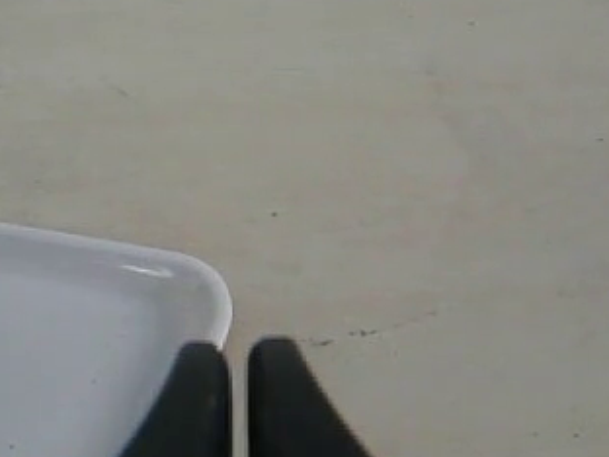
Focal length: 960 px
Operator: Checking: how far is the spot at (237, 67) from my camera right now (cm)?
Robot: Approximately 50.4 cm
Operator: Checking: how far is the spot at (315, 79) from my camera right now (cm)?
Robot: Approximately 49.5 cm
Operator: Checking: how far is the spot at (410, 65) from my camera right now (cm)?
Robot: Approximately 50.3 cm
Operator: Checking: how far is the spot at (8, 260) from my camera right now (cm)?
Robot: Approximately 39.0 cm
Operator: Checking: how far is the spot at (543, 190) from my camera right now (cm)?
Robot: Approximately 42.2 cm
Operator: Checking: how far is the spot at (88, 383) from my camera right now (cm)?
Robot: Approximately 34.1 cm
